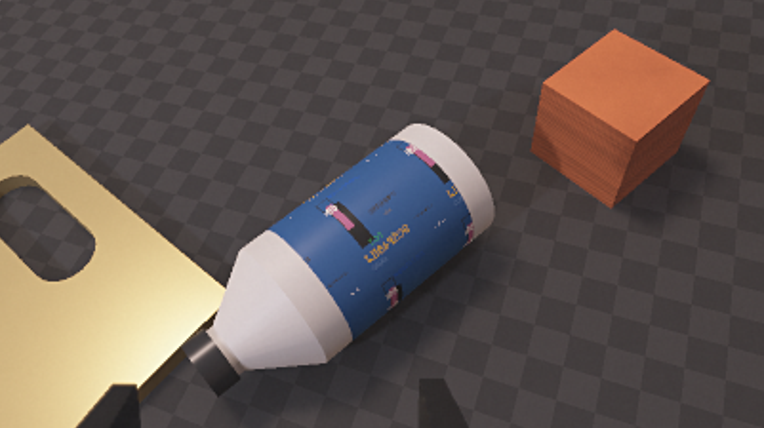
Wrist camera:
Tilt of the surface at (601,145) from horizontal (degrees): 90
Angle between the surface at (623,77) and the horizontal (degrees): 0
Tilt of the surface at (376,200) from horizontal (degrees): 7
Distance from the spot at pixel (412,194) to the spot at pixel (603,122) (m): 0.108
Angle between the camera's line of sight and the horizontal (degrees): 56
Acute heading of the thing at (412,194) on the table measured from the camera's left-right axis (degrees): 42
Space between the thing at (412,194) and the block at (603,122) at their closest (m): 0.068
